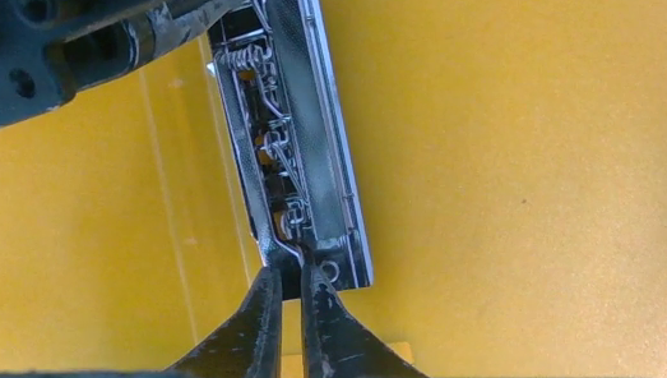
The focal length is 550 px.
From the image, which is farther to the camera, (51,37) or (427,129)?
(427,129)

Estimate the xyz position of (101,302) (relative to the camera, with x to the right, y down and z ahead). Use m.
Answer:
(-0.074, 0.036, 0.166)

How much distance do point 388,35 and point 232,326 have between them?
9.3 centimetres

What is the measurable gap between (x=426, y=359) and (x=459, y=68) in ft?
0.266

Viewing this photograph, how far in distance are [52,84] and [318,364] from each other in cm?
5.5

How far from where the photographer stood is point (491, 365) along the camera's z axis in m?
0.151

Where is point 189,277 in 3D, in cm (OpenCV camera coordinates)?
(-4.4, 2.7, 16.1)

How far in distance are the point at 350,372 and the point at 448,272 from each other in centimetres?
8.0

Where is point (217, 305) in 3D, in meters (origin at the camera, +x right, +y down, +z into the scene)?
(-0.036, 0.035, 0.161)

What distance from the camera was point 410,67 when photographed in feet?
0.497

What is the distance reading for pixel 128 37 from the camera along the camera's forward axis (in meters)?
0.077

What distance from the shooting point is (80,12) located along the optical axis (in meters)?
0.066

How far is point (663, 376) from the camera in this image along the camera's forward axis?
145mm

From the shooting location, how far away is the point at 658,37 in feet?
0.471

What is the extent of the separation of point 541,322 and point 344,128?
0.246 feet

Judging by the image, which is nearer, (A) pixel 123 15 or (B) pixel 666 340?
(A) pixel 123 15

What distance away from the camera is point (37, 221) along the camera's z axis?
0.168 meters

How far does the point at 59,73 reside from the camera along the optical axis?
0.071 metres

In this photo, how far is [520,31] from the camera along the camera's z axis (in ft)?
0.484

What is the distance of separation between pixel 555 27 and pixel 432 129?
40 mm

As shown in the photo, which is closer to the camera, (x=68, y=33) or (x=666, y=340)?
(x=68, y=33)
